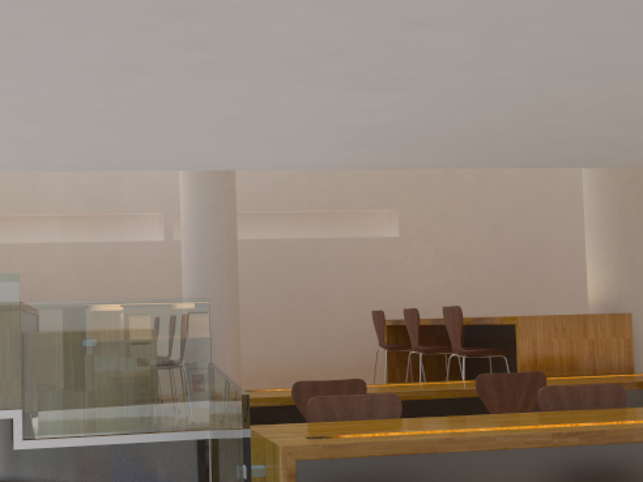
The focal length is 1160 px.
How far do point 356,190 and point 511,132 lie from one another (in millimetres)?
9314

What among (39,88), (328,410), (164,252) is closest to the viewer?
(39,88)

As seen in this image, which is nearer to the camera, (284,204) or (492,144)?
(492,144)

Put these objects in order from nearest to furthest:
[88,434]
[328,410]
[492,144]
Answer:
[492,144] → [328,410] → [88,434]

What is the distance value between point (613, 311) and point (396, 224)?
342cm

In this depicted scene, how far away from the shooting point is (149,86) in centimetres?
116

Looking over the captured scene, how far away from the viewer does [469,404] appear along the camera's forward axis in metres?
7.05

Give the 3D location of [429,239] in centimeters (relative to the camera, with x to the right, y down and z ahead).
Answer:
(101, -1, 1095)

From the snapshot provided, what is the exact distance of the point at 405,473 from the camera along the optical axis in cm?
375

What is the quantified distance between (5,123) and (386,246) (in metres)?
9.58

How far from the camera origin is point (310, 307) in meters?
10.7

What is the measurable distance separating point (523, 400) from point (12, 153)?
190 inches

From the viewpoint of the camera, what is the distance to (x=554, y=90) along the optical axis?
1.25m

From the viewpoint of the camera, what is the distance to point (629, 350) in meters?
7.35

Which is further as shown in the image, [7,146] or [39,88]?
[7,146]

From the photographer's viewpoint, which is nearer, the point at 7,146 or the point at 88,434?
the point at 7,146

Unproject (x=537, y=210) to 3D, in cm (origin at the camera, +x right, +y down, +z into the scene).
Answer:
(207, -29, 1120)

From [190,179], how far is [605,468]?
529 centimetres

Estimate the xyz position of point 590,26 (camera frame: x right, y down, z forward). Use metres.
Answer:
(0.22, -0.18, 0.98)

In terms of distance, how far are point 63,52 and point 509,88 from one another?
1.57ft

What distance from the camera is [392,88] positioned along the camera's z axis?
3.96 feet

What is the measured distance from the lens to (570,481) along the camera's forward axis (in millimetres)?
3867

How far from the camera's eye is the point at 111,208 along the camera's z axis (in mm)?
10349
